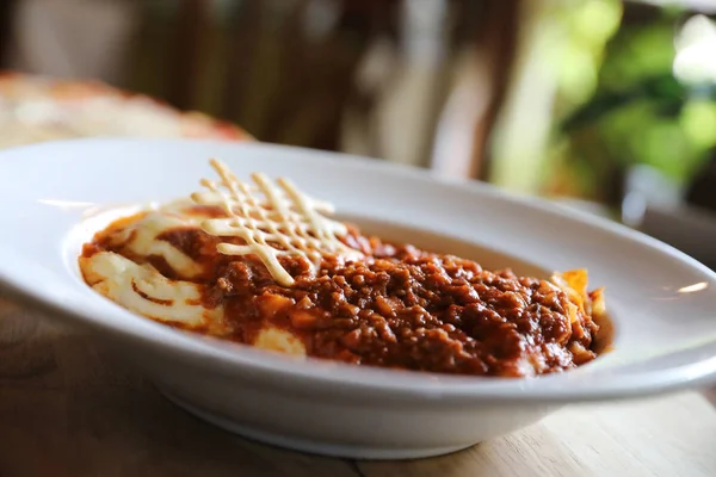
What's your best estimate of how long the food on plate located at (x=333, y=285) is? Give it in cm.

15.9 cm

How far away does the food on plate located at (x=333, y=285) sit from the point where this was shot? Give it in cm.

37.3 cm

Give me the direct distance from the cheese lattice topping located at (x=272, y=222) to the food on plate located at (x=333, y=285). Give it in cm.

5.5 cm

